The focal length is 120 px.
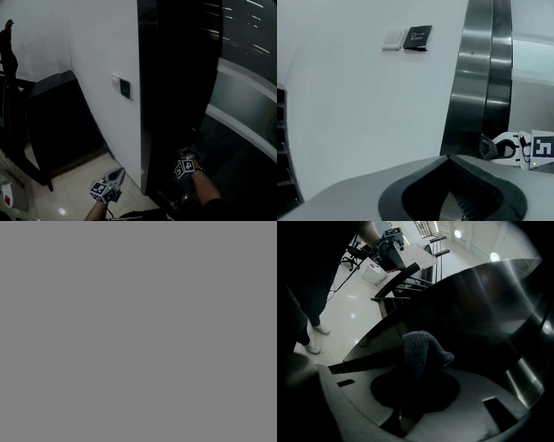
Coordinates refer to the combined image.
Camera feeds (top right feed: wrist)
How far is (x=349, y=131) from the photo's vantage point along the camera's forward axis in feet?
1.506

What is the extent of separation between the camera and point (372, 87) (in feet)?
1.381

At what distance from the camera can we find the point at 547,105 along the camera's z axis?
0.276 metres

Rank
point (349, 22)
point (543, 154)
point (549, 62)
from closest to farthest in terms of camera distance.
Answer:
point (543, 154), point (549, 62), point (349, 22)

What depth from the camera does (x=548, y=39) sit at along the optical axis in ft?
0.840

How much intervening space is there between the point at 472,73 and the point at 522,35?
40.7 centimetres

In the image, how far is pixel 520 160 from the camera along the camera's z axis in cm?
22.0

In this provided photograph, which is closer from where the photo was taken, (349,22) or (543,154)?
(543,154)

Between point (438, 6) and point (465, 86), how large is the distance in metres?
0.332

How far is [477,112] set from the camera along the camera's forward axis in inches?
8.63

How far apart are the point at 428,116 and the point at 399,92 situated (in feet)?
0.381

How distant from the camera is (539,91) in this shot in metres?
0.293

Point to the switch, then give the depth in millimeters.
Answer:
(411, 37), 356 millimeters

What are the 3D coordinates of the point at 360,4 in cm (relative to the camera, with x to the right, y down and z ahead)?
(-38.9, -62.1, 59.3)

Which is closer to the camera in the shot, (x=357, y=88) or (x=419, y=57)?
(x=419, y=57)

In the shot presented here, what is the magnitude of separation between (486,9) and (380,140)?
484 millimetres

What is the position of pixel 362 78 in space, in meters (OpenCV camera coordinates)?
(-0.201, -0.114, 0.454)

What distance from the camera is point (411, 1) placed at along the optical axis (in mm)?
404
